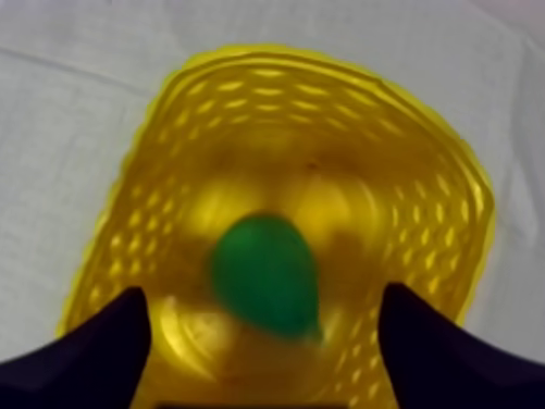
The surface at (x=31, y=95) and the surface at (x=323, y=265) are 25 cm apart.
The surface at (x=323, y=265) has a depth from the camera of 27 cm.
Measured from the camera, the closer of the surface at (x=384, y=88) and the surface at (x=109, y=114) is the surface at (x=384, y=88).
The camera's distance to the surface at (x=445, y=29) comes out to 30 cm.
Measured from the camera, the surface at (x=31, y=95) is 28 cm away.
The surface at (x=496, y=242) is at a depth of 29 cm.
